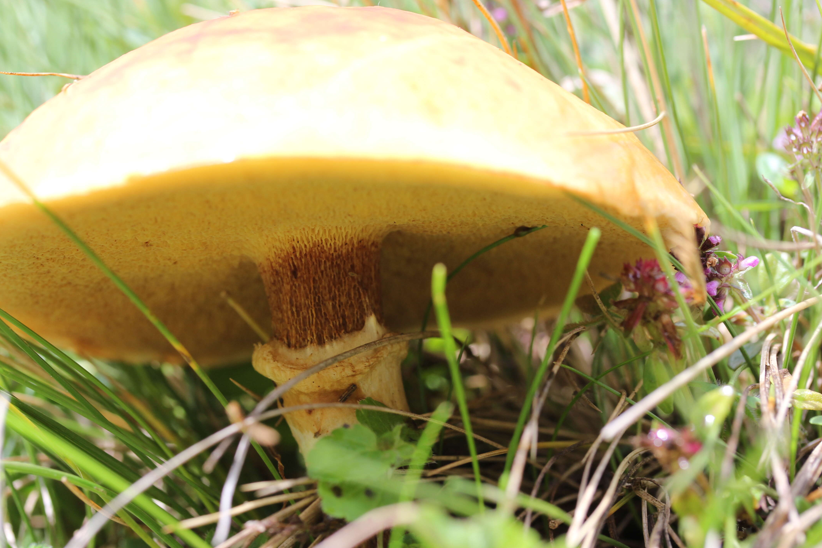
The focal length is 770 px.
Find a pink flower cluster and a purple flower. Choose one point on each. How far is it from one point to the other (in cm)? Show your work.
Pink flower cluster: pixel (663, 296), depth: about 9.8 cm
Purple flower: pixel (649, 302), depth: about 9.8 cm
Gap in the image plane: about 0.2 cm
Depth gap = 9.8 - 9.8 = 0.0 cm
Distance = sqrt(gap in the image plane^2 + depth gap^2) = sqrt(0.2^2 + 0.0^2) = 0.2 cm
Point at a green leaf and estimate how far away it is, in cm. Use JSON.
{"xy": [358, 469], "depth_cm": 9.5}
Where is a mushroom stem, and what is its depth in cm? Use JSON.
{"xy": [325, 330], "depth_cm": 11.7}
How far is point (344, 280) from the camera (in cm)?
11.8
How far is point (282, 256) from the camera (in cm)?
11.7
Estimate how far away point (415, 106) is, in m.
0.080
